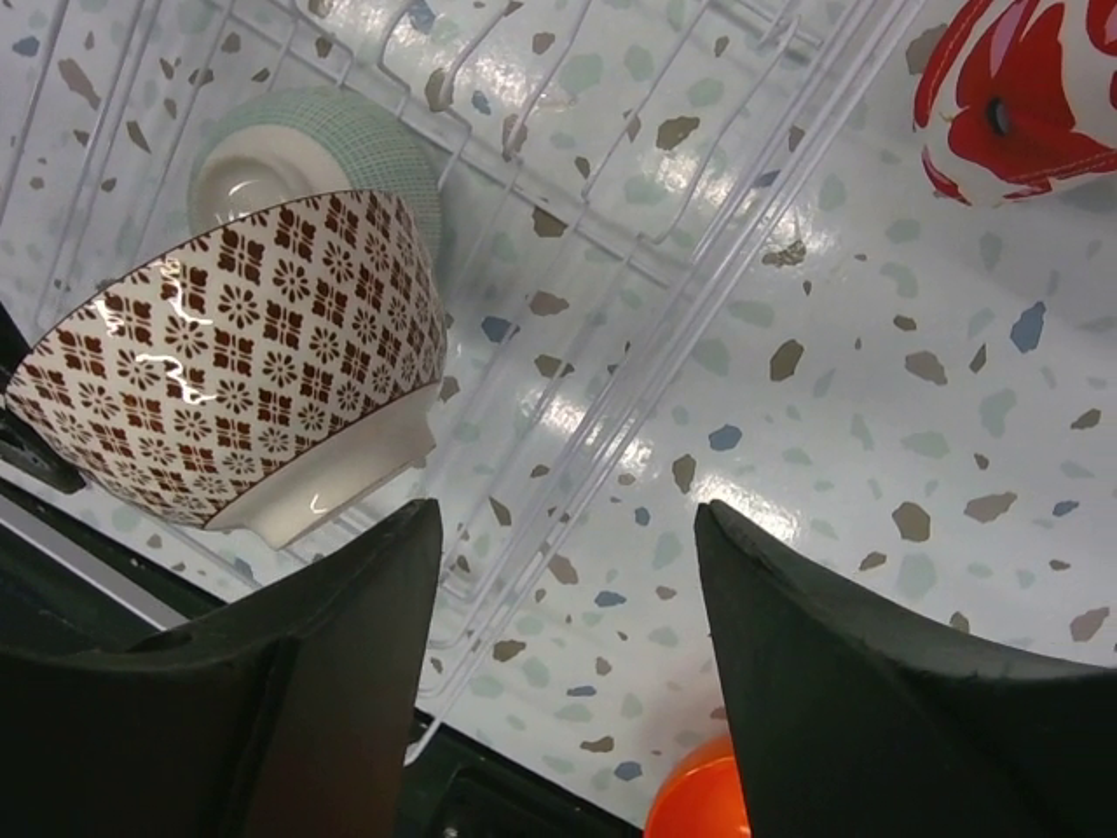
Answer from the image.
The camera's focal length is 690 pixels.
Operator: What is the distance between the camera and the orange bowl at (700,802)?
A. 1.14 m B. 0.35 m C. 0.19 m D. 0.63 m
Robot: B. 0.35 m
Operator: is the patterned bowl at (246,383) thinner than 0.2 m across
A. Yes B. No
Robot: A. Yes
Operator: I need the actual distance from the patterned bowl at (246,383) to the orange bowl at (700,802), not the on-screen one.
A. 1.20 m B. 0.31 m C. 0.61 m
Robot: B. 0.31 m
